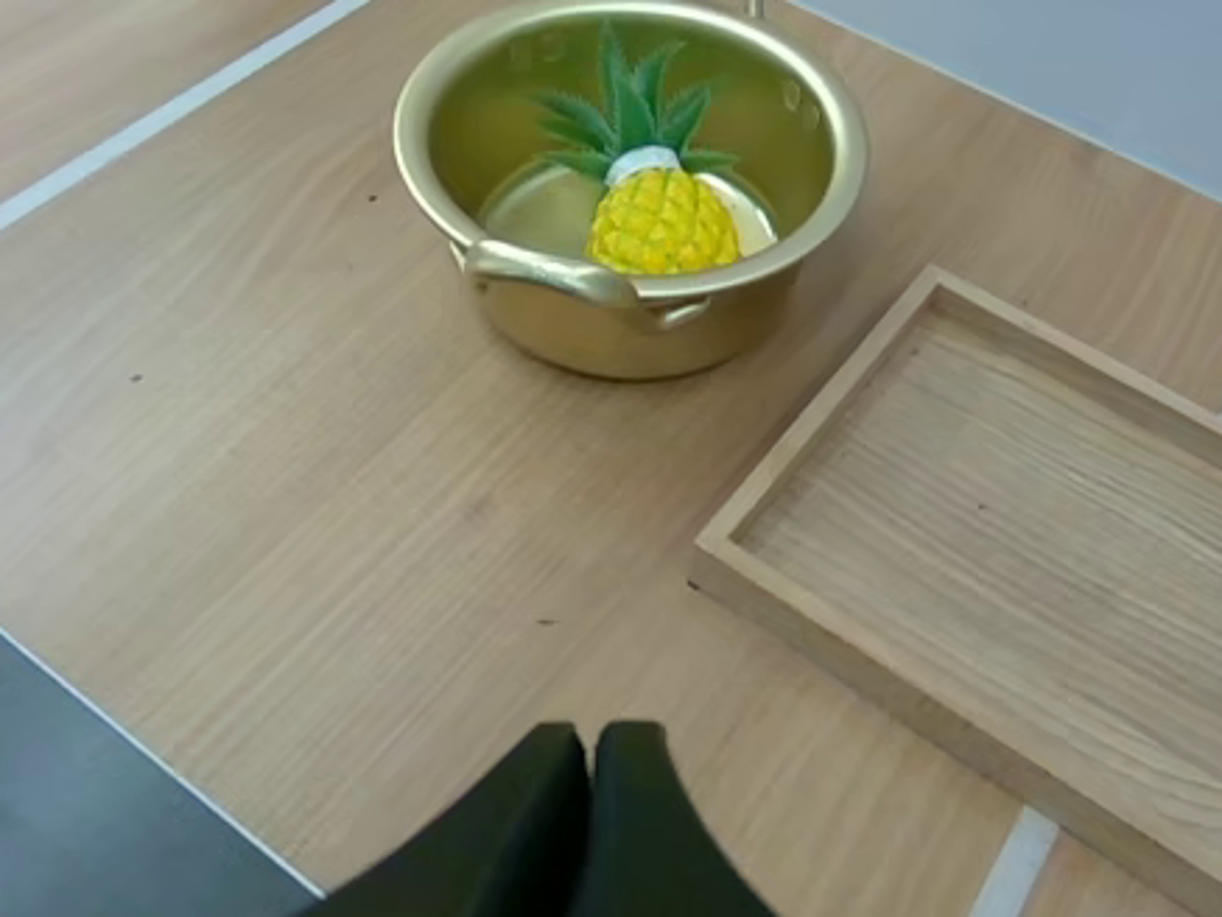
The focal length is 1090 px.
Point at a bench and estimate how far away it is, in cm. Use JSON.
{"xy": [236, 493], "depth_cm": 36.3}
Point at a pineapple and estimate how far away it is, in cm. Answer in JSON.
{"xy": [666, 219], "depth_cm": 37.5}
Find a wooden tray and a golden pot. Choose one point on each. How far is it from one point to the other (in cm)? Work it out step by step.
Wooden tray: pixel (778, 526), depth ≈ 36.4 cm
Golden pot: pixel (627, 334), depth ≈ 36.3 cm
Gap across the image ≈ 8.2 cm
Depth gap = 36.4 - 36.3 = 0.1 cm
Total distance = √(gap across the image² + depth gap²) = √(8.2² + 0.1²) = 8.2 cm
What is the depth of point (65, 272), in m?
0.411
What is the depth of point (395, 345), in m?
0.405
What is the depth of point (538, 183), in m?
0.445
